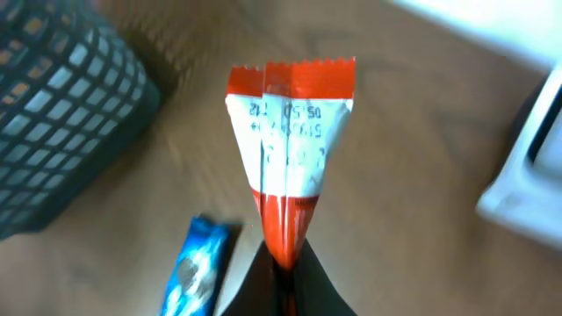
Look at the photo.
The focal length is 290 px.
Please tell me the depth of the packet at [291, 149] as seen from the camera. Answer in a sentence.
It's roughly 7.6 cm from the lens.
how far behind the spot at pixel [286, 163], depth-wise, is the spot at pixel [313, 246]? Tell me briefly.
Around 23.0 cm, I think.
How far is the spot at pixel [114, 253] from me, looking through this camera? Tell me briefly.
Roughly 38.3 cm.
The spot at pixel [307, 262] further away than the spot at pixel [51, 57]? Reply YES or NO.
NO.
